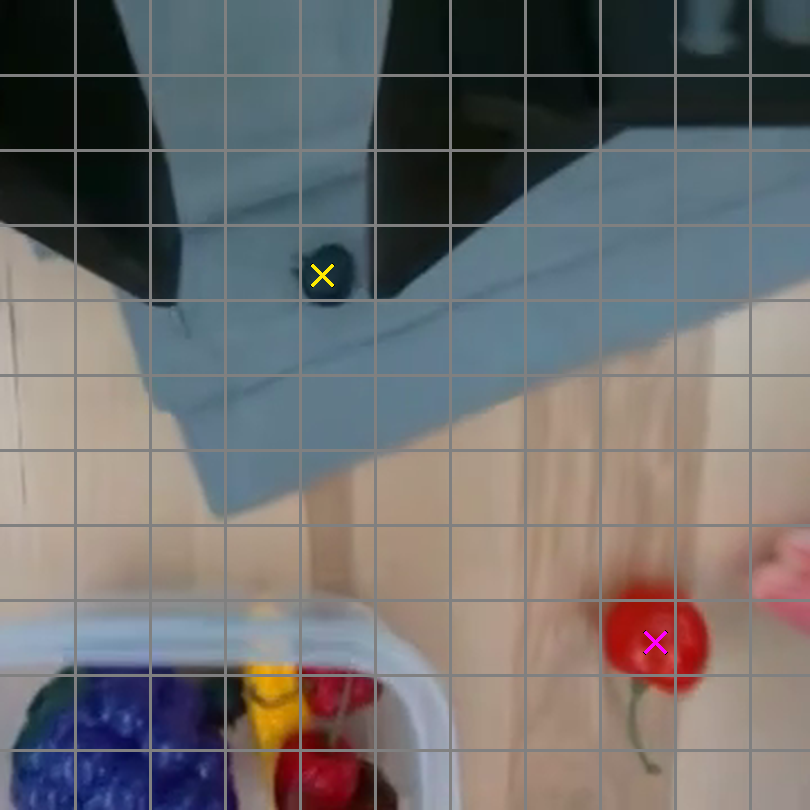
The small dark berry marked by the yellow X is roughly 0.6 inches across.
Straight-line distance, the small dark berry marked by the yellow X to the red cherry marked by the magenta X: 4.8 inches.
